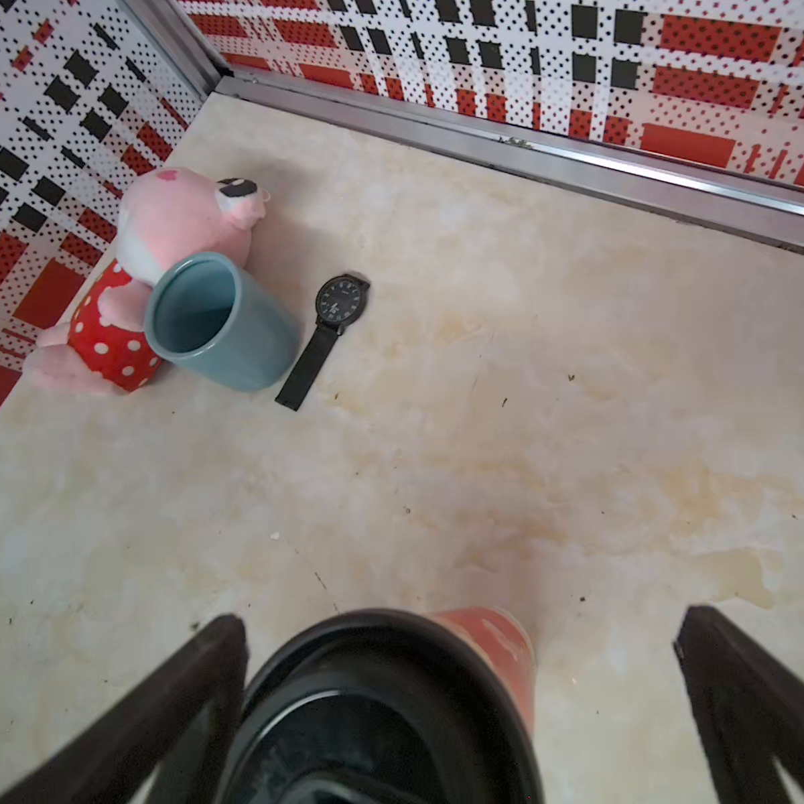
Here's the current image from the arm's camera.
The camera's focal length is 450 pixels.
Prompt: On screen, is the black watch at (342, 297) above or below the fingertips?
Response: Above

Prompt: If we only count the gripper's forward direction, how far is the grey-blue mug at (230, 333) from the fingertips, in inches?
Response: 8.5 inches

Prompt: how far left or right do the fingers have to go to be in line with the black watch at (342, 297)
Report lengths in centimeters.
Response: Left: 9.8 centimeters

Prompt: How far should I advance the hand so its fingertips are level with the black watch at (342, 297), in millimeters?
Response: 292 millimeters

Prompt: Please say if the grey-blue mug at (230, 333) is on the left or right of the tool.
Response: Left

